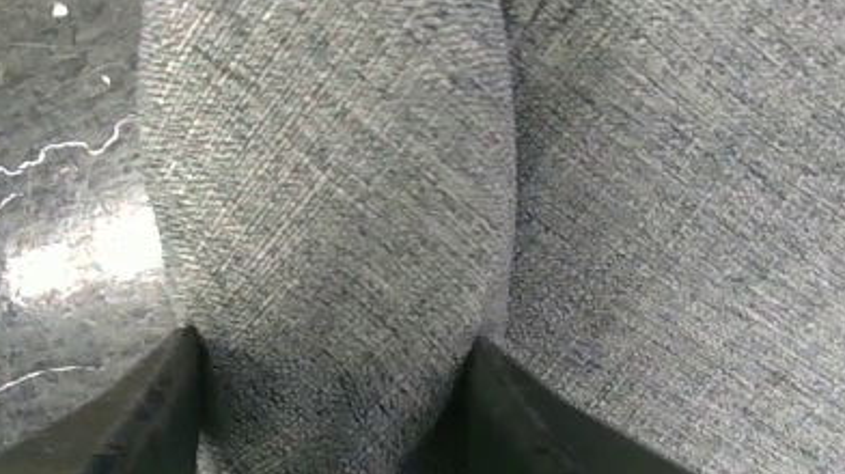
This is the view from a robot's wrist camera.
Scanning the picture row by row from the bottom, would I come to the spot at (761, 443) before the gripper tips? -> yes
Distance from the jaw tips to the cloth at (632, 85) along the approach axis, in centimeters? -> around 3.2 centimeters
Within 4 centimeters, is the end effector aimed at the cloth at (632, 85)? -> no
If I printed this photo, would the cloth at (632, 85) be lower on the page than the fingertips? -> no
